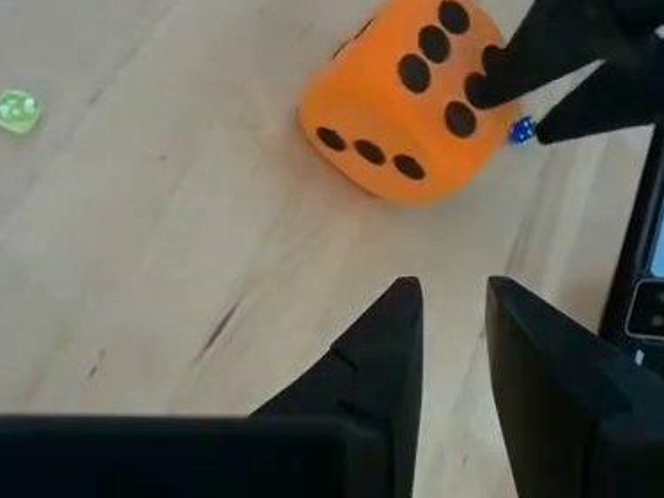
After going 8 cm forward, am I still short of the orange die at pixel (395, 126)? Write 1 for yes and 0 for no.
1

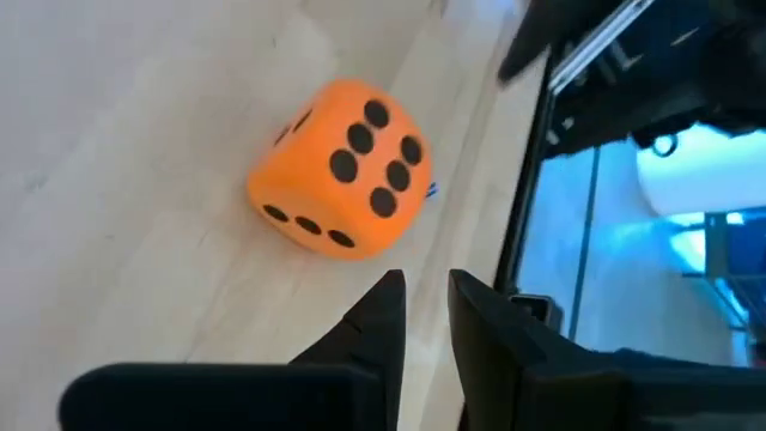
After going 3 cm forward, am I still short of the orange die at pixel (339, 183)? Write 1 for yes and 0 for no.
1

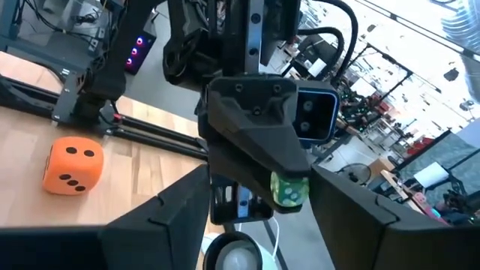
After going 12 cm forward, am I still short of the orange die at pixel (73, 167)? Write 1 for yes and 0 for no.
1

